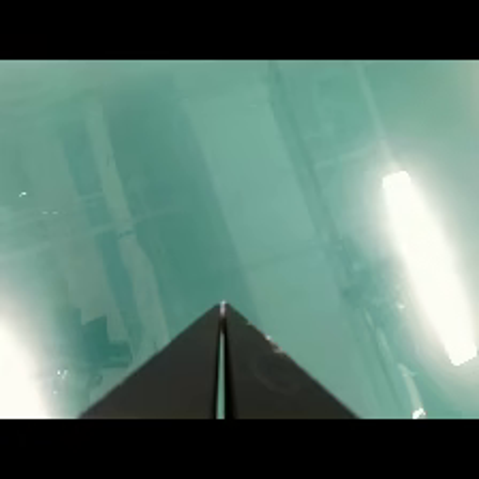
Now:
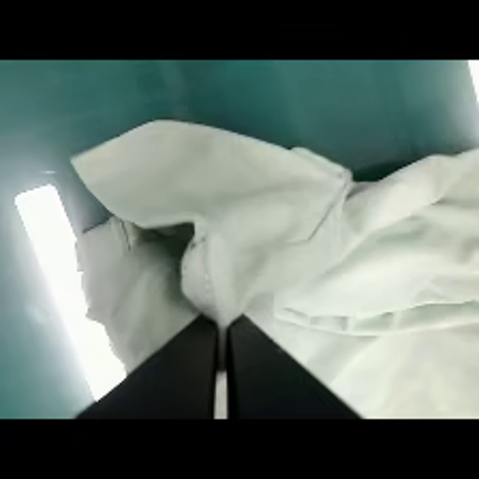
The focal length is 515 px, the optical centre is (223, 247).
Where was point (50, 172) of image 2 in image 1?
out of view
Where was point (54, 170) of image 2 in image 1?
out of view
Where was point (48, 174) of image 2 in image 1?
out of view
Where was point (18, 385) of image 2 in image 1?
out of view
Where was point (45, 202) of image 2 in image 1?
out of view
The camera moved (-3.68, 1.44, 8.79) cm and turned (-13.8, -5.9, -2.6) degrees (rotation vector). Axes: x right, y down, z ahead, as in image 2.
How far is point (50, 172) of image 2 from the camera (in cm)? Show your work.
Match in image 1: out of view, so can't triangulate
Depth ≈ 36.6 cm
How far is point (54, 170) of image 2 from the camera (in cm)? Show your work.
Match in image 1: out of view, so can't triangulate
Depth ≈ 36.6 cm
